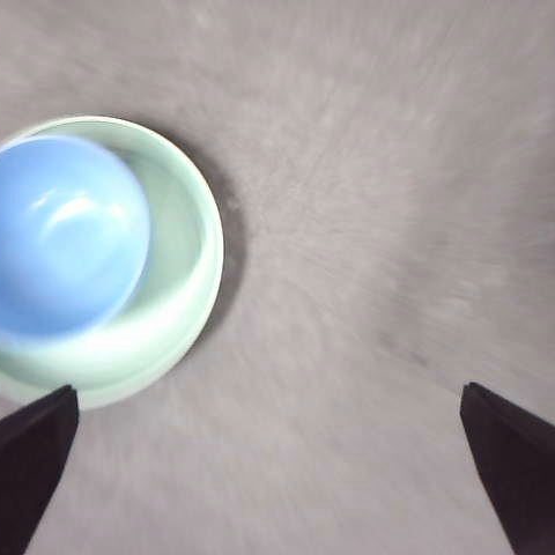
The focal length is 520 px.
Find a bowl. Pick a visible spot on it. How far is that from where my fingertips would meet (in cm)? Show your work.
Where the fingertips would meet: pixel (273, 401), depth ≈ 12.3 cm
Bowl: pixel (45, 228), depth ≈ 36.5 cm
Ahead = object depth - fingertip depth = 36.5 - 12.3 = 24.2 cm
Right of the fingertips ≈ -15.7 cm
Down from the fingertips ≈ -6.3 cm
Straight-line distance = √(ahead² + right² + down²) = √(24.2² + (-15.7)² + (-6.3)²) = 29.5 cm
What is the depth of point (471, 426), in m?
0.12
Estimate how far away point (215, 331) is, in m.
0.35
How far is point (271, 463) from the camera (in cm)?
34.0
